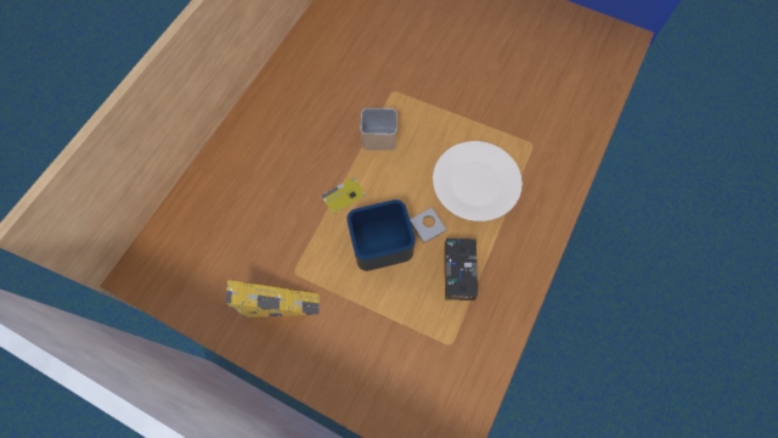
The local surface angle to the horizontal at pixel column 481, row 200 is 2°.
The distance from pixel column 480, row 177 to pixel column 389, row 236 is 25.1 cm.
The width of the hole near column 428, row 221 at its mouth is 2.9 cm.
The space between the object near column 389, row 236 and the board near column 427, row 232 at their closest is 0.9 cm.
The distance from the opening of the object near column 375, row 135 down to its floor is 6.9 cm.
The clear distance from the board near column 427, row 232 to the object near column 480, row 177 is 2.3 cm.
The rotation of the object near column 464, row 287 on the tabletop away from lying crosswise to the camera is 88°.
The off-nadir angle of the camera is 22°.
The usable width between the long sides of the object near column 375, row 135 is 6.3 cm.
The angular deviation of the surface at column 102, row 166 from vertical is 0°.
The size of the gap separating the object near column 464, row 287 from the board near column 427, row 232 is 2.3 cm.
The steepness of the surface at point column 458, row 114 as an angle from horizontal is 5°.
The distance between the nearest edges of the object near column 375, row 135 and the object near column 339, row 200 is 7.6 cm.
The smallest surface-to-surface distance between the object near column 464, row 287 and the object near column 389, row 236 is 6.6 cm.
